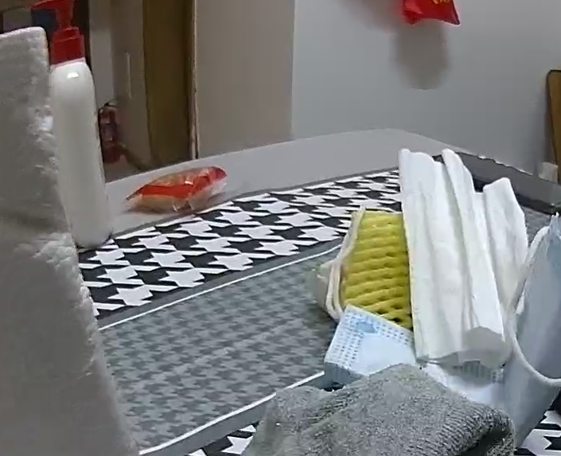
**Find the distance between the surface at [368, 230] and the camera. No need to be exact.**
0.24 metres

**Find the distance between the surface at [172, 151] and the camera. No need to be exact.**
2.89 metres

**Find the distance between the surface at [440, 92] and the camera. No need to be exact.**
1.72 metres

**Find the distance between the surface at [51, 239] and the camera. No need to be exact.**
0.12 metres

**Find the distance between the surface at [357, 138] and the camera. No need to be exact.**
0.65 metres

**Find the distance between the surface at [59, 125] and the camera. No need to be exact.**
0.33 metres

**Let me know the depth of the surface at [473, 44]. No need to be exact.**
1.72 metres

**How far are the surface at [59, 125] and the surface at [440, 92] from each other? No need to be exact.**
1.63 metres

